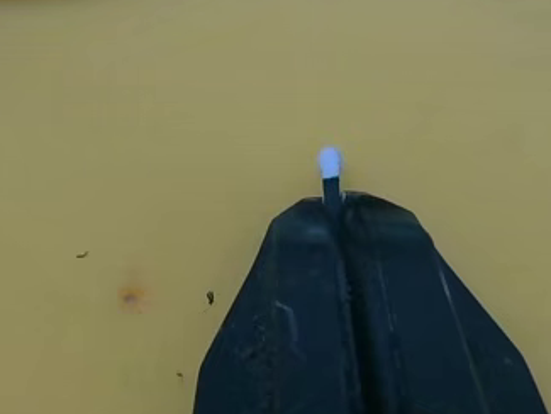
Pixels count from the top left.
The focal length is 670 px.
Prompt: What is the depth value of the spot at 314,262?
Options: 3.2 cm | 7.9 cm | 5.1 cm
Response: 7.9 cm

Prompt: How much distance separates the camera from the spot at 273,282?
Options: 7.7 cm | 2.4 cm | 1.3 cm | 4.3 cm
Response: 7.7 cm

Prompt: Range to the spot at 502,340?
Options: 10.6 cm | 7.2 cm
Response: 7.2 cm

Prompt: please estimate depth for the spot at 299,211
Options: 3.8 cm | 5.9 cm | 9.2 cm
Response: 9.2 cm

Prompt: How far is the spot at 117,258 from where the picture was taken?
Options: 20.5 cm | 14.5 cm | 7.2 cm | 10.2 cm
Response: 10.2 cm

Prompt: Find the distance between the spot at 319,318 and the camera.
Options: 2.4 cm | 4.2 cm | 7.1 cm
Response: 7.1 cm

